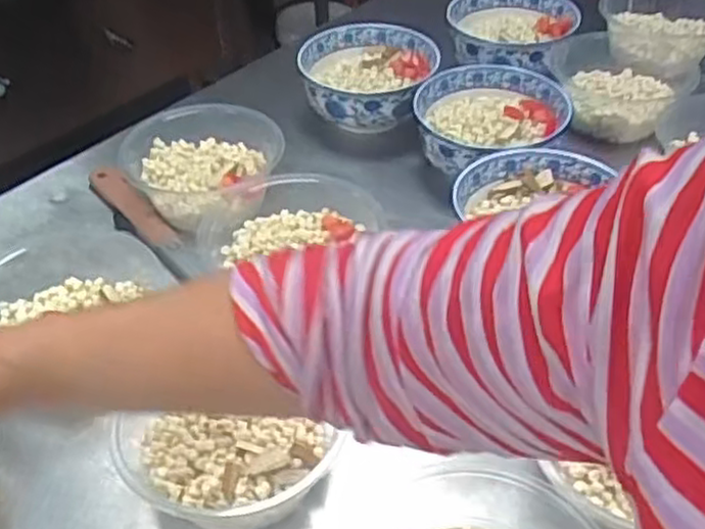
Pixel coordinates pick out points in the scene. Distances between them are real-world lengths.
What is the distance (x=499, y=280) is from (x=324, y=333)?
0.329 feet

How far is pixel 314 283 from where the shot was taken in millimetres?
362

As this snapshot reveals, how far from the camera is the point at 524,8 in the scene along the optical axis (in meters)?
1.056

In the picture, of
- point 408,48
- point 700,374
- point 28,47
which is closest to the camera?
point 700,374

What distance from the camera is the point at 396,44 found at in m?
0.994

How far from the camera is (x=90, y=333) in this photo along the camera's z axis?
367 mm

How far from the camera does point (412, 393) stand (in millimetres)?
330

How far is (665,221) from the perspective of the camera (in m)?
0.230

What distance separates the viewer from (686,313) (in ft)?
0.725

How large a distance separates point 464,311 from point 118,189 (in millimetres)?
630

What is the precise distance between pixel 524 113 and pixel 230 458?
0.527 metres

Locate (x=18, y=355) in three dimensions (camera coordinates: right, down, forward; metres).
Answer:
(-0.162, 0.044, 0.365)

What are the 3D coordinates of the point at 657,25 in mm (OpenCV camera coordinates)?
(414, -325, 1020)

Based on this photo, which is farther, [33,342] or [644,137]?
[644,137]

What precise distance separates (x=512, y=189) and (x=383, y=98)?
0.661ft

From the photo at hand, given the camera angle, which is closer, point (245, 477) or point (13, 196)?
point (245, 477)

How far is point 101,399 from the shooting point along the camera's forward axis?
0.385 meters

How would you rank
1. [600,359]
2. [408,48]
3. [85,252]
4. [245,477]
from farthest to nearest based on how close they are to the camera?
[408,48] > [85,252] > [245,477] > [600,359]

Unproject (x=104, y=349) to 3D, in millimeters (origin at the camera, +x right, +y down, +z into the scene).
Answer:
(-122, 42, 370)

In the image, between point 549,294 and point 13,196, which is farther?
point 13,196

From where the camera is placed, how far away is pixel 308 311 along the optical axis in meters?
0.353

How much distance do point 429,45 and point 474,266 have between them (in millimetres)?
725

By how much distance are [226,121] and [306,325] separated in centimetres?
56.5
